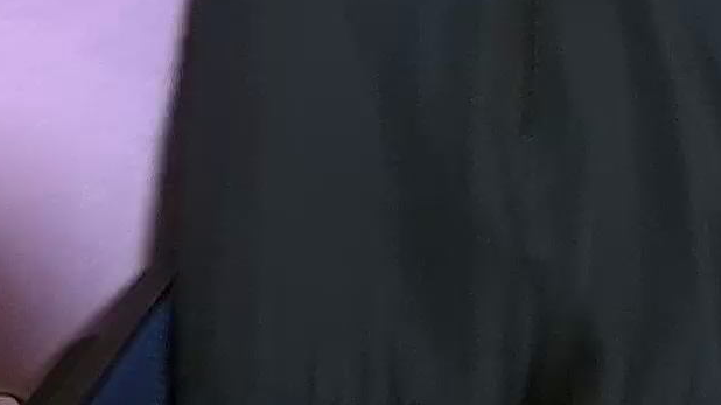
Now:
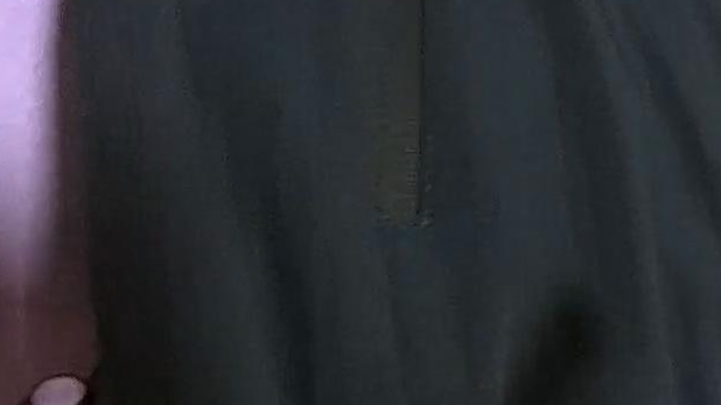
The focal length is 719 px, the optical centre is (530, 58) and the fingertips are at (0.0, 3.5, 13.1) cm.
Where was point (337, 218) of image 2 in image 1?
[464, 118]
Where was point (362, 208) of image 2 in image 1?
[482, 110]
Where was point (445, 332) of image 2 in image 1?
[542, 221]
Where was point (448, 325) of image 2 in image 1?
[544, 216]
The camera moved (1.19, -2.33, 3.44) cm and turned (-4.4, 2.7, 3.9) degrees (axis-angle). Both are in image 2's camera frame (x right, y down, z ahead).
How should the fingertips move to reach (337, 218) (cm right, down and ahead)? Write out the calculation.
Match in image 1: (464, 118)
Lens distortion: small
Without the rotation = (464, 118) rotated by (4.4, -2.7, -3.9) degrees = (432, 68)
Shift in y = 68 − 218 = -150 px
Pixels from centre = 68 − 58 = 10 px
Depth = (focal length × move down − pixels from centre × move ahead) ÷ shift = (719 × (-2.33) − 10 × 3.44) ÷ (-150) = (-1675.27 − 34.4) ÷ (-150) = -1709.67 ÷ (-150) = 11.4 cm
Right of the camera ≈ -3.2 cm
Down from the camera ≈ 2.6 cm
From the fingertips = (right, down, depth) − fingertips = (-3.2, 2.6, 11.4) − (0.0, 3.5, 13.1) = (-3.2, -0.9, -1.7) cm
Is that point where the fingertips would close? maybe
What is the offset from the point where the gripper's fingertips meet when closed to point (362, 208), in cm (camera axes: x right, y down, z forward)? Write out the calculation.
Match in image 1: (482, 110)
Lens distortion: small
Without the rotation = (482, 110) rotated by (4.4, -2.7, -3.9) degrees = (450, 59)
Shift in y = 59 − 208 = -149 px
Pixels from centre = 59 − 58 = 1 px
Depth = (focal length × move down − pixels from centre × move ahead) ÷ shift = (719 × (-2.33) − 1 × 3.44) ÷ (-149) = (-1675.27 − 3.44) ÷ (-149) = -1678.71 ÷ (-149) = 11.3 cm
Right of the camera = (x − centre x) × depth ÷ focal length = (362 − 530) × 11.3 ÷ 719 = -2.6 cm
Down from the camera = (y − centre y) × depth ÷ focal length = (208 − 58) × 11.3 ÷ 719 = 2.4 cm
From the fingertips = (right, down, depth) − fingertips = (-2.6, 2.4, 11.3) − (0.0, 3.5, 13.1) = (-2.6, -1.1, -1.8) cm
Is that point where the fingertips would close? maybe
